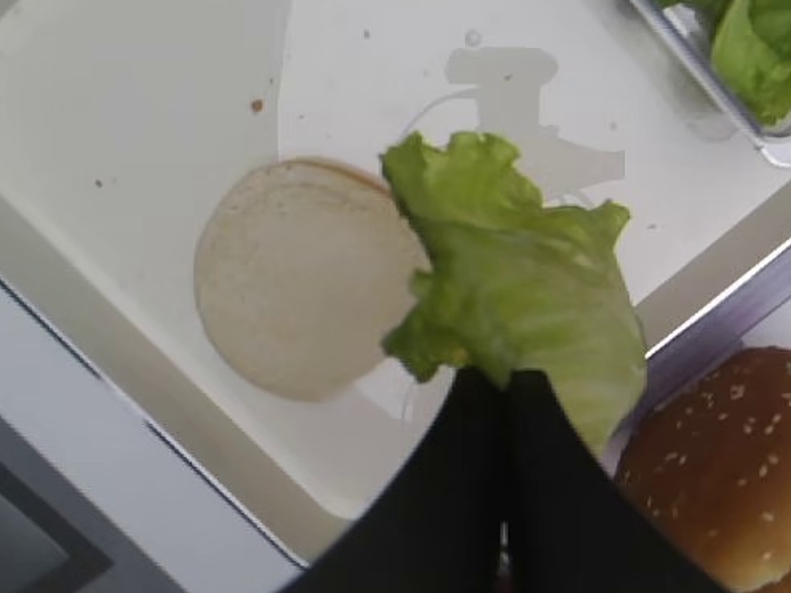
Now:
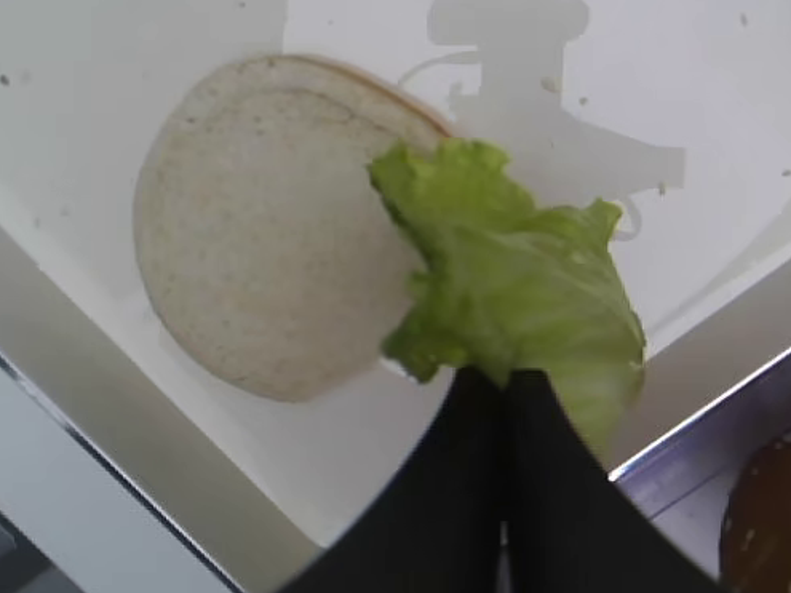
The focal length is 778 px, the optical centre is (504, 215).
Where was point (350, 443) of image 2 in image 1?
[353, 433]
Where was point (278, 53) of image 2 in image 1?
[293, 160]
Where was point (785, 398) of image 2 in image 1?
[654, 381]
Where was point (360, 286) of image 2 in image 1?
[355, 317]
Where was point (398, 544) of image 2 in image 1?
on the gripper
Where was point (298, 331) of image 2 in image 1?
[312, 351]
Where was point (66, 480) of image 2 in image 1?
[142, 472]
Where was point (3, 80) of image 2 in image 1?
[98, 183]
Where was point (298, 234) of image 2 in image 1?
[310, 282]
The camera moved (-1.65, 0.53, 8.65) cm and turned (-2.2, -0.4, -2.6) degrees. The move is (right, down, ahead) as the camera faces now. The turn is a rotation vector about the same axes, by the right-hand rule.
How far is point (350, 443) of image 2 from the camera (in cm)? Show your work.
Match in image 1: (353, 433)
Lens distortion: small
Corrected for the turn = (353, 433) rotated by (2.2, 0.4, 2.6) degrees = (351, 394)
Shift in y = 394 − 443 = -49 px
Pixels from centre = 394 − 215 = 179 px
Depth = (focal length × move down − pixels from centre × move ahead) ÷ shift = (778 × 0.53 − 179 × 8.65) ÷ (-49) = (412.34 − 1548.35) ÷ (-49) = -1136.01 ÷ (-49) = 23.2 cm
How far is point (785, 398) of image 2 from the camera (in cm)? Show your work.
Match in image 1: (654, 381)
Lens distortion: small
Corrected for the turn = (654, 381) rotated by (2.2, 0.4, 2.6) degrees = (652, 357)
Shift in x = 652 − 785 = -133 px
Pixels from centre = 652 − 504 = 148 px
Depth = (focal length × move right − pixels from centre × move ahead) ÷ shift = (778 × (-1.65) − 148 × 8.65) ÷ (-133) = (-1283.7 − 1280.2) ÷ (-133) = -2563.9 ÷ (-133) = 19.3 cm
